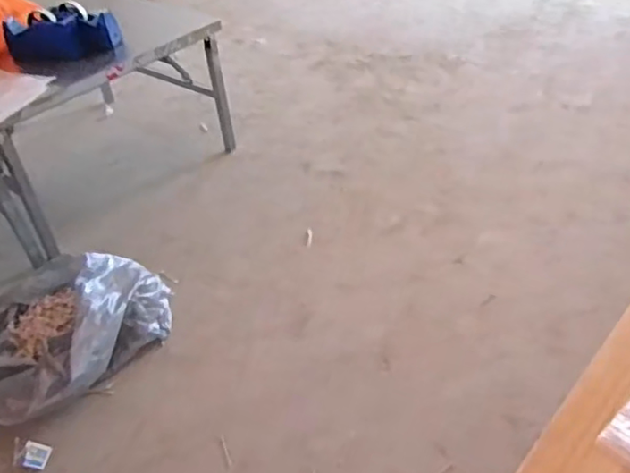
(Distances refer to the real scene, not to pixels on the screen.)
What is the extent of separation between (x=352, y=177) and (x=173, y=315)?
79.2 cm

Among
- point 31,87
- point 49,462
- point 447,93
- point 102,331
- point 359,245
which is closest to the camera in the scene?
point 49,462

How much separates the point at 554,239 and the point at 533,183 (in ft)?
0.937

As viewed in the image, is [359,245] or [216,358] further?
[359,245]

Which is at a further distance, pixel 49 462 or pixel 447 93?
pixel 447 93

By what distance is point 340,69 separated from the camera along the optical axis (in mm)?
2547

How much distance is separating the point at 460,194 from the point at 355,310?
589 millimetres

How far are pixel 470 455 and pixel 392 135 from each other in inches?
51.04

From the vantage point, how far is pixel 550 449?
61.2 cm

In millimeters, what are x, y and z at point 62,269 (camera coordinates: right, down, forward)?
(-629, 85, 1459)

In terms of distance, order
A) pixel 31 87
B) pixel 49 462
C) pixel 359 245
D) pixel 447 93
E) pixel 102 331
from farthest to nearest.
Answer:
pixel 447 93 → pixel 359 245 → pixel 31 87 → pixel 102 331 → pixel 49 462

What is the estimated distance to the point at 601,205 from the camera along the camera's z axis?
1.738 m

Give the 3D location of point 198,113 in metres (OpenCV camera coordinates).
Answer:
(-0.427, -0.455, 2.177)

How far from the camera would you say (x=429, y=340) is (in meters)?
1.383

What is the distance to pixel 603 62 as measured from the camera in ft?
7.772

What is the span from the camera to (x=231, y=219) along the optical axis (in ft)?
5.851

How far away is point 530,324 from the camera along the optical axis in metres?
1.366

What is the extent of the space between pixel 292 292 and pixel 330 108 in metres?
1.048

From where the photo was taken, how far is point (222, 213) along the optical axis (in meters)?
1.800

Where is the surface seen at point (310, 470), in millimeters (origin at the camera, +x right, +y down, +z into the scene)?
(-8, 478, 1146)

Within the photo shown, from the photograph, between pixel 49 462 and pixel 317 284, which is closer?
pixel 49 462

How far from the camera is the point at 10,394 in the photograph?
131.3 cm

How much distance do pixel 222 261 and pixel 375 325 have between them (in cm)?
50.1
